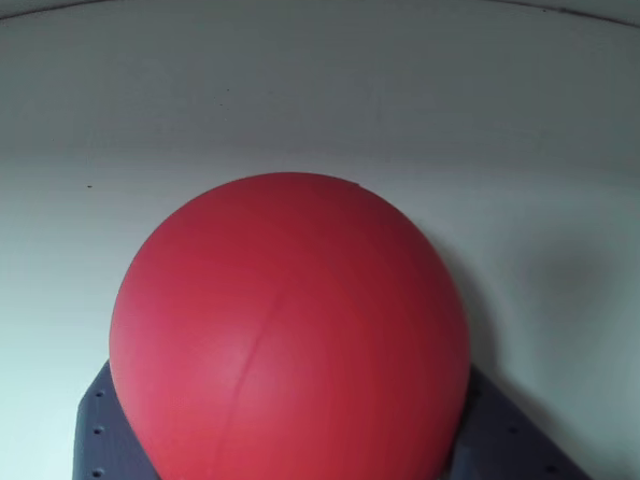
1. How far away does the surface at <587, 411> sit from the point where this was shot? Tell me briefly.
Depth: 120 mm.
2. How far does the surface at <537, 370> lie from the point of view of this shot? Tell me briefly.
About 125 mm from the camera.
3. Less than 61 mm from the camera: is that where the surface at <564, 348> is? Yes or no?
no
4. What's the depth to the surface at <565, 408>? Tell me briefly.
Looks like 121 mm.
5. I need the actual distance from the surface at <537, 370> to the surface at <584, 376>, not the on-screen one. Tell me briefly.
approx 12 mm
